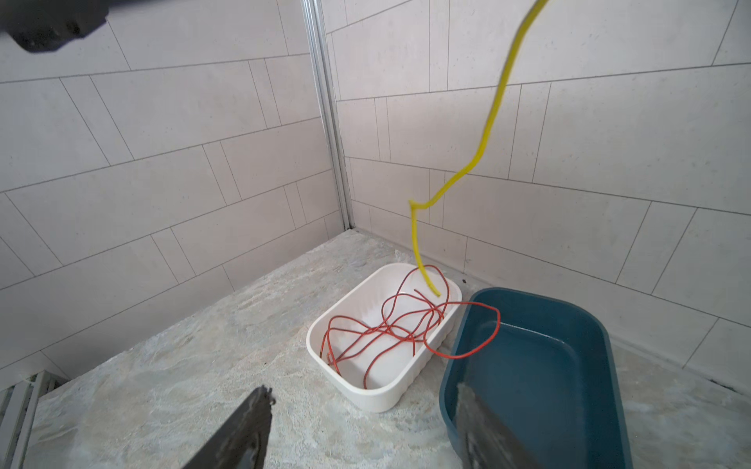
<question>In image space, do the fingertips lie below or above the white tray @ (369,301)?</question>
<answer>below</answer>
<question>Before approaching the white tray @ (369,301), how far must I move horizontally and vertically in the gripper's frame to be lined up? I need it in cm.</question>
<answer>1.8 cm right; 21.2 cm down</answer>
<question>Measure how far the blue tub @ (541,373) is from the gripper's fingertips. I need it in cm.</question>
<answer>roughly 38.4 cm</answer>
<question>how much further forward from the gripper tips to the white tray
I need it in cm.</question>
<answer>roughly 34.1 cm</answer>
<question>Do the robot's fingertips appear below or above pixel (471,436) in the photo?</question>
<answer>above</answer>
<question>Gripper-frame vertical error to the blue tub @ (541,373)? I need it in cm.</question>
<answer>21.7 cm down</answer>
